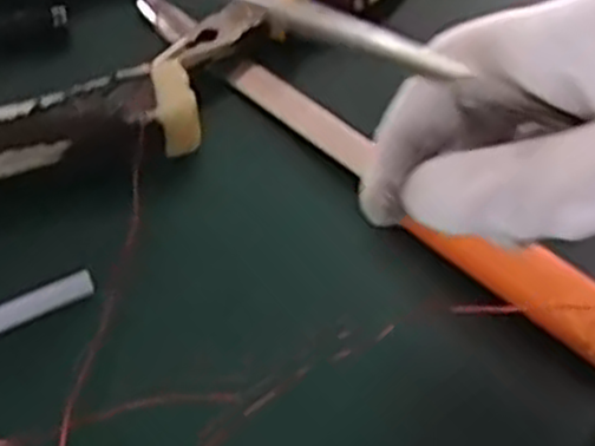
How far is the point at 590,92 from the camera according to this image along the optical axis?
0.227 metres

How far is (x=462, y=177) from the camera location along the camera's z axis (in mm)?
234

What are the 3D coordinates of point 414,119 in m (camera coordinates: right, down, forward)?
(0.031, -0.027, 0.250)

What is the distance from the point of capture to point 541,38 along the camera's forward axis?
0.231 metres

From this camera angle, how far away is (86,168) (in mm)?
407

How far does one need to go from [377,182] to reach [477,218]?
0.033 m

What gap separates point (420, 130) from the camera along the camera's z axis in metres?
0.251

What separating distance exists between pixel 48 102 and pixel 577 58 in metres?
0.224

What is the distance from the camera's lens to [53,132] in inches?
14.38

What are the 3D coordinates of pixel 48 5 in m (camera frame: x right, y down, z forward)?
(-0.115, -0.100, 0.435)

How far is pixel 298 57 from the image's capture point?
470 millimetres

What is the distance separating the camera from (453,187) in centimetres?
23.5

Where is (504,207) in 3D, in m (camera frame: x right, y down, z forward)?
(0.050, -0.004, 0.229)

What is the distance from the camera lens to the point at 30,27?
1.421 feet
